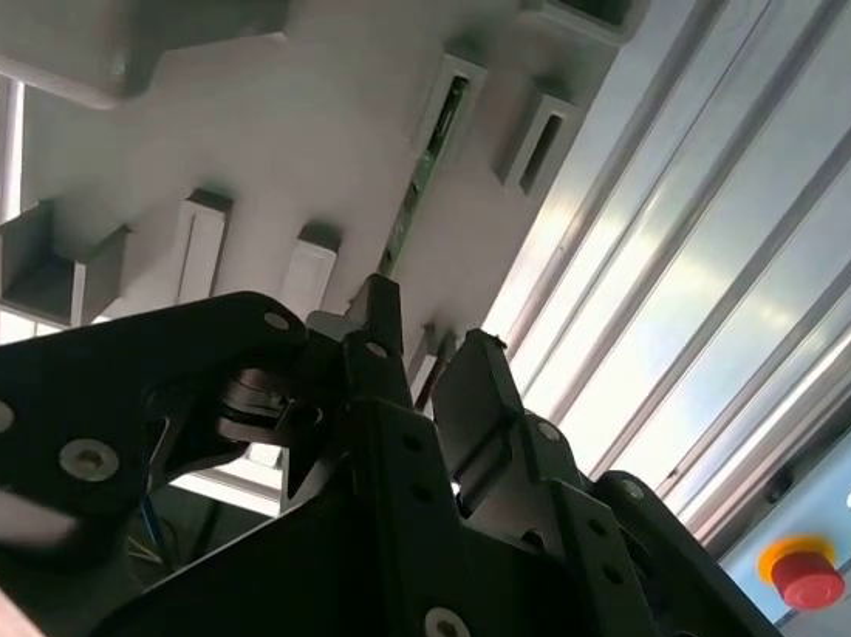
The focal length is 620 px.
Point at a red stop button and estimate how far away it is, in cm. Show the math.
Location: (809, 583)
Edges: (784, 599), (830, 561)
Apparent size = √((830 − 784)² + (599 − 561)²) = 60 px
Real size ≈ 2.8 cm
Depth = focal length × real size ÷ apparent size = 620 × 2.8 ÷ 60 = 28.9 cm
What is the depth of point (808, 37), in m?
0.22
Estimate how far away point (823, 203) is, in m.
0.25
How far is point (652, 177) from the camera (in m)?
0.25
